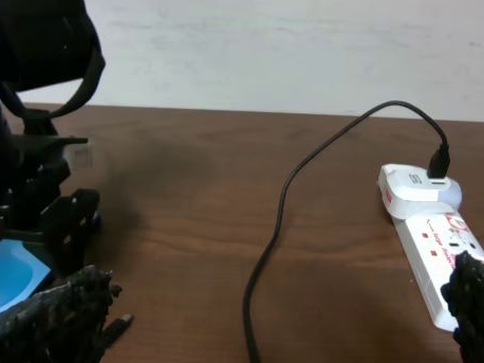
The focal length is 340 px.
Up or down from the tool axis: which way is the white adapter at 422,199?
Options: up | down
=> down
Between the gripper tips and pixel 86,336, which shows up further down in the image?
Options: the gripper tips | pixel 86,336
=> pixel 86,336
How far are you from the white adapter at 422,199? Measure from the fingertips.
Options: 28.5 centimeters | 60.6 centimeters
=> 28.5 centimeters
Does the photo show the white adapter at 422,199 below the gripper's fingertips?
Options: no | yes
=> no
